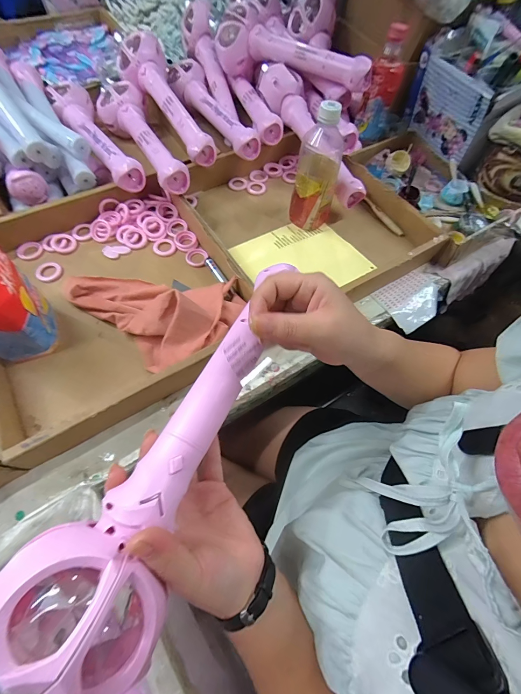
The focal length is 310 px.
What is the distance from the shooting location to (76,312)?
0.47 meters

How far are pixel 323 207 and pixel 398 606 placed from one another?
1.734ft

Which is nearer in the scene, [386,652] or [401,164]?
[386,652]

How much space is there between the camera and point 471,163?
2.060ft

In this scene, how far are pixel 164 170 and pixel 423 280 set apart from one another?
1.527 ft

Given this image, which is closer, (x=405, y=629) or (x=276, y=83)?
(x=405, y=629)

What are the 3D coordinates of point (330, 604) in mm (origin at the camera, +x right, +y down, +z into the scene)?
(52, 191, 231)

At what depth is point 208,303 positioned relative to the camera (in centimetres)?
44.5

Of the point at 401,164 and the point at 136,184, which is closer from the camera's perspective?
the point at 136,184

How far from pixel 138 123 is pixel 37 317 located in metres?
0.43

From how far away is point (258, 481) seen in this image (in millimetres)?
561

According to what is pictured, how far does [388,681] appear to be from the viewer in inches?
6.85

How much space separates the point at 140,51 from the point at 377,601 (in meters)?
0.91

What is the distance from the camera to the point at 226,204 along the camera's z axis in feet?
1.97

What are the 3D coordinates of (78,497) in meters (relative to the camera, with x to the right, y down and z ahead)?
(-0.190, 0.158, 0.325)

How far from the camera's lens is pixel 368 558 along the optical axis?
0.24 m

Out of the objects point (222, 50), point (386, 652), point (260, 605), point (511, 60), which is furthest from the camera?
point (222, 50)

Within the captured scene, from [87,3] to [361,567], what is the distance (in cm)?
128.8

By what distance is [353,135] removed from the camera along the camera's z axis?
571mm

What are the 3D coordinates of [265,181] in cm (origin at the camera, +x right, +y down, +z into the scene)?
(1.0, -33.7, 63.2)

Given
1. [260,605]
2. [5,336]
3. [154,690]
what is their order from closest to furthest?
[260,605] < [154,690] < [5,336]

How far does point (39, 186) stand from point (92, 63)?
0.46 m

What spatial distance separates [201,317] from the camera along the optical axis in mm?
417
